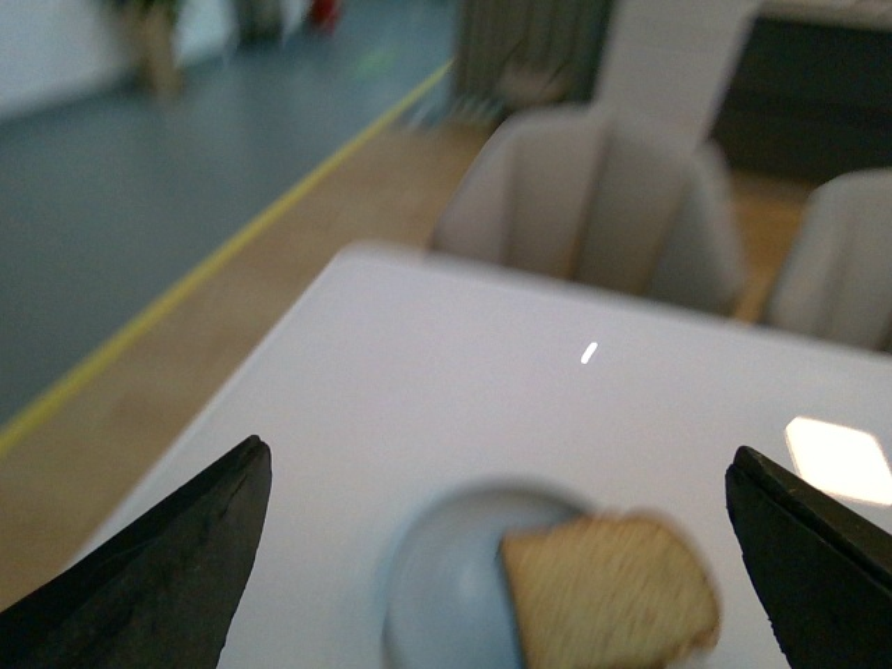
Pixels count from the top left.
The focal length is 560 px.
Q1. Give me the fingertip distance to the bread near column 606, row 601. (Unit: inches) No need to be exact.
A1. approx 13 inches

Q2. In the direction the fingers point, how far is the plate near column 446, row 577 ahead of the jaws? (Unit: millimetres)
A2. Still 195 millimetres.

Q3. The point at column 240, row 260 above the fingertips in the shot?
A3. Yes.

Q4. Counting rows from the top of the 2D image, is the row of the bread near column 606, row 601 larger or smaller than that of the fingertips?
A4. The row number is larger for the bread near column 606, row 601.

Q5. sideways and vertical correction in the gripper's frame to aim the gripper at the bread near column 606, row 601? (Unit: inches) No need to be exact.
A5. You'd move 4 inches right and 11 inches down.

